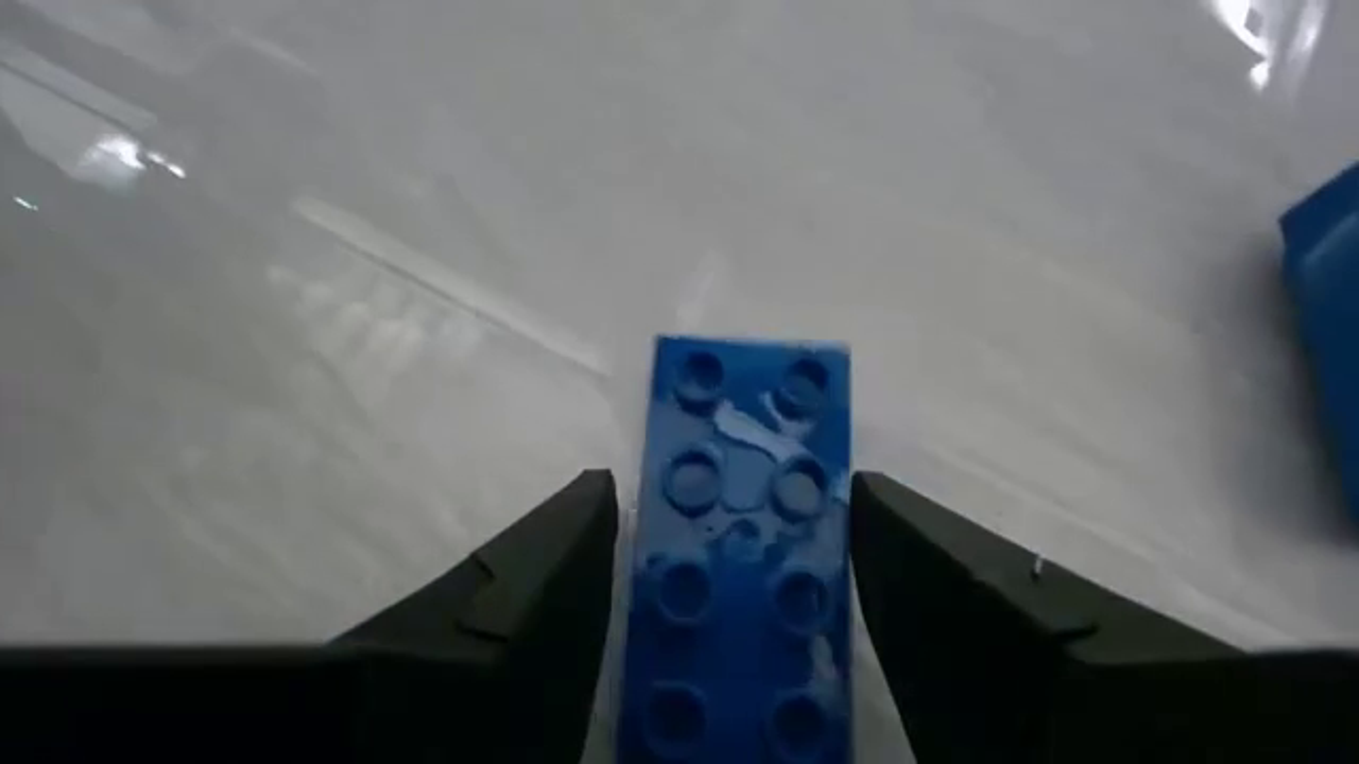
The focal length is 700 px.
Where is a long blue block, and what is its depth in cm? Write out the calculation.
Position in the image: (737, 542)
Opposite edges: (635, 549), (848, 549)
Apparent span = 848 − 635 = 213 px
Physical span ≈ 3.2 cm
Distance from the camera = focal length × physical span / apparent span = 700 × 3.2 / 213 = 10.5 cm
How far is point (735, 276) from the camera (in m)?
0.14
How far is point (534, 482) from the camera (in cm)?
12.9
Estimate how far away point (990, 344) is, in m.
0.14
